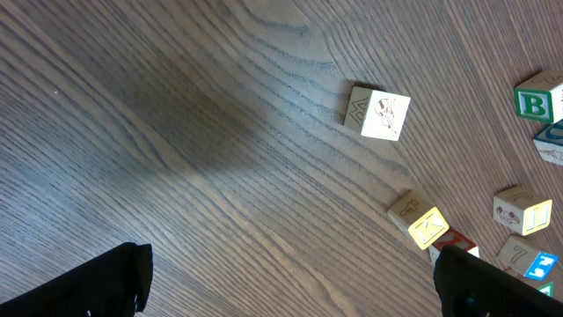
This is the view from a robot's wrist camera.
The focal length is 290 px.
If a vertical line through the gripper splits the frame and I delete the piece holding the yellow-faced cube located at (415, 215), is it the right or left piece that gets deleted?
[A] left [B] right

B

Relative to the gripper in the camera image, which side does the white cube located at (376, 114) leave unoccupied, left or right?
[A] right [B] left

B

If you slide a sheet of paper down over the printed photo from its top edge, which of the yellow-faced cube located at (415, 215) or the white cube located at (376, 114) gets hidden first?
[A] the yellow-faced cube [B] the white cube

B

